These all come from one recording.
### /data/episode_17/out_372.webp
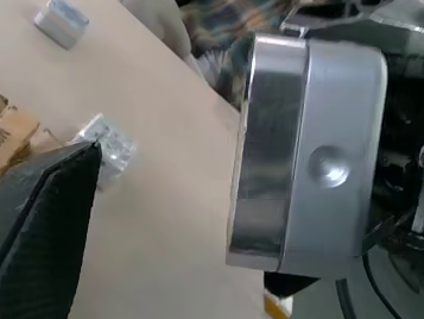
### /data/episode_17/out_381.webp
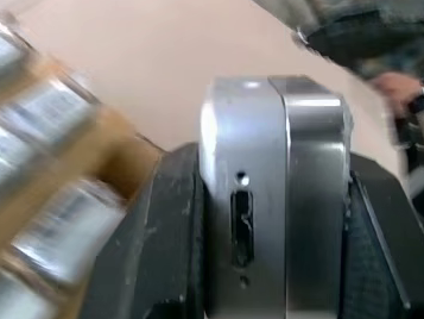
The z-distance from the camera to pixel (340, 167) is 74 mm.
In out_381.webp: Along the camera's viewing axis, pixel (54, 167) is 214 mm out.
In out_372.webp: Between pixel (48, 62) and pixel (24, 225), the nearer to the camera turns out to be pixel (24, 225).
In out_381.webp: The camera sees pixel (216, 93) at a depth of 80 mm.
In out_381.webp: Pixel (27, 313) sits 158 mm from the camera.
